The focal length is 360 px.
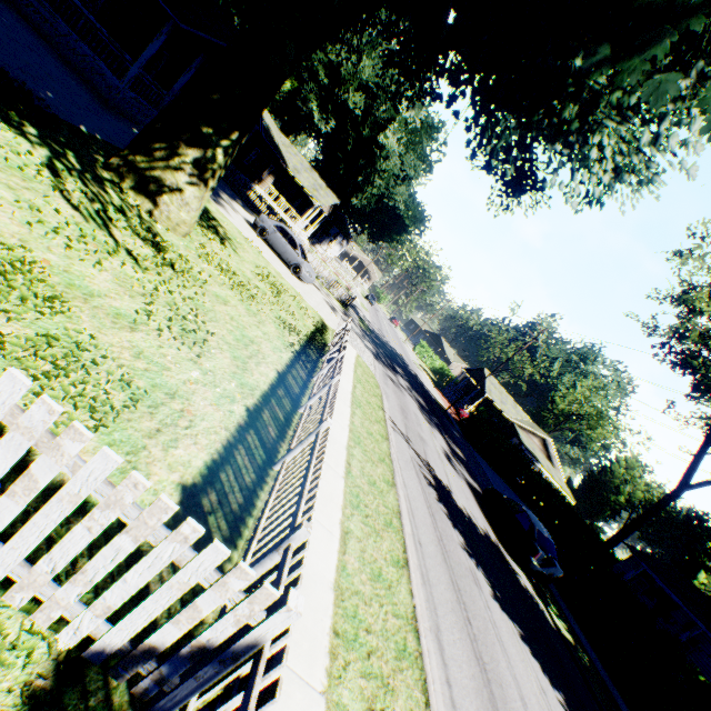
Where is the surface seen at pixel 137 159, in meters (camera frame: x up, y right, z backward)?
(5.43, -6.04, -9.84)

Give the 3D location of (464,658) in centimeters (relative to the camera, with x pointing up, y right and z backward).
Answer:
(-562, 203, -660)

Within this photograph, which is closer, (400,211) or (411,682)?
(411,682)

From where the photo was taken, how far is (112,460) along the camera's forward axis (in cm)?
216

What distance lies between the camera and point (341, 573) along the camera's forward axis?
536 cm

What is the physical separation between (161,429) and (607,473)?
3413 inches

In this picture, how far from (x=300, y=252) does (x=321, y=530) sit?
1822 centimetres

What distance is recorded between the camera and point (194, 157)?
32.7ft

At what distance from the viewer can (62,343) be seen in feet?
14.3

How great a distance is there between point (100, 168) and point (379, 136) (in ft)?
117

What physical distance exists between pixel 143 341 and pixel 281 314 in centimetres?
770

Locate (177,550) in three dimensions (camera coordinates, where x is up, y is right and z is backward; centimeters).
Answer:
(-127, -116, -231)

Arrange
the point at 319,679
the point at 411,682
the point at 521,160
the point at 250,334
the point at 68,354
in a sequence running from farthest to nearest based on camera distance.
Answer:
the point at 521,160, the point at 250,334, the point at 411,682, the point at 68,354, the point at 319,679

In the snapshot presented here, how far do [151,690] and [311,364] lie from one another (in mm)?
9492

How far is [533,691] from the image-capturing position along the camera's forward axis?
25.6 ft

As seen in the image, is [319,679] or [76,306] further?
[76,306]

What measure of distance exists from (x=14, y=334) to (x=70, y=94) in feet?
42.6

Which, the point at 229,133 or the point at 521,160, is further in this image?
the point at 521,160

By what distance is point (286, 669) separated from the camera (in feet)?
11.9

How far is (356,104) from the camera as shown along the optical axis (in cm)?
4044

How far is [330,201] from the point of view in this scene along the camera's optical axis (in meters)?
39.4

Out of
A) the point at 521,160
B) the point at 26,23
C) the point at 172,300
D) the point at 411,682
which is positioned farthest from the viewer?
the point at 521,160

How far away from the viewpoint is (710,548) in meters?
47.2
